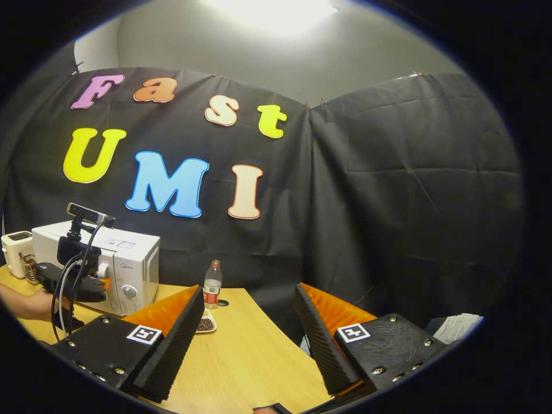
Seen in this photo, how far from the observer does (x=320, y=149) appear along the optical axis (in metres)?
0.976

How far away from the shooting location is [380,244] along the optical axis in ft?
2.085

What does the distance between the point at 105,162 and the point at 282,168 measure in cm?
89.0

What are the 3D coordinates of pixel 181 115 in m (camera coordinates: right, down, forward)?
(-0.441, -0.516, 0.707)

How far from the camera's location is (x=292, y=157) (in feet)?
3.279

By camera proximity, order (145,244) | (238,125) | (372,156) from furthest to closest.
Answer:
(238,125) → (372,156) → (145,244)

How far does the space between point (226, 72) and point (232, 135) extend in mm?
843

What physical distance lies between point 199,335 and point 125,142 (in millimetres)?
913

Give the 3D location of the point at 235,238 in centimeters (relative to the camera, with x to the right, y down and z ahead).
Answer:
(-19.1, 17.4, 84.9)

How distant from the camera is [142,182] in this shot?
24.97 inches

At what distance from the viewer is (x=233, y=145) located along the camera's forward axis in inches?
33.55

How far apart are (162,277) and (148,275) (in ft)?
1.046

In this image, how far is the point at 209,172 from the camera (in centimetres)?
79.5

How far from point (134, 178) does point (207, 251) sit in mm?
512

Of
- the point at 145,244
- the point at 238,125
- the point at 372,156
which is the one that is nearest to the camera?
the point at 145,244

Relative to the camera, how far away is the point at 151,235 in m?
0.653

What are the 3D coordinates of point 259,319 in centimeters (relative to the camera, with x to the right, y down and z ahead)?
(-4.3, 44.3, 52.7)

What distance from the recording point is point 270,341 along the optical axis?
401 millimetres

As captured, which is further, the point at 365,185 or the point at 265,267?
the point at 265,267

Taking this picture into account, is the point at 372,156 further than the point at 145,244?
Yes

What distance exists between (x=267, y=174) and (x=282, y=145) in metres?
0.226

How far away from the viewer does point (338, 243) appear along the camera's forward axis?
0.788m

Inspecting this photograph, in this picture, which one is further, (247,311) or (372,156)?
(372,156)
